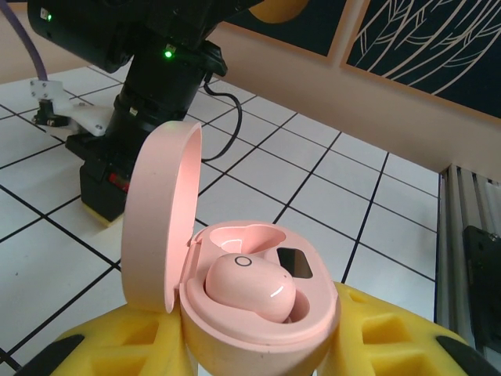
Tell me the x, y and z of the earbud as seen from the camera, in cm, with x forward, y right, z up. (6.8, 0.0, -2.0)
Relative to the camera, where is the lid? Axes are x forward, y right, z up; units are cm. (5.7, -1.6, -0.3)
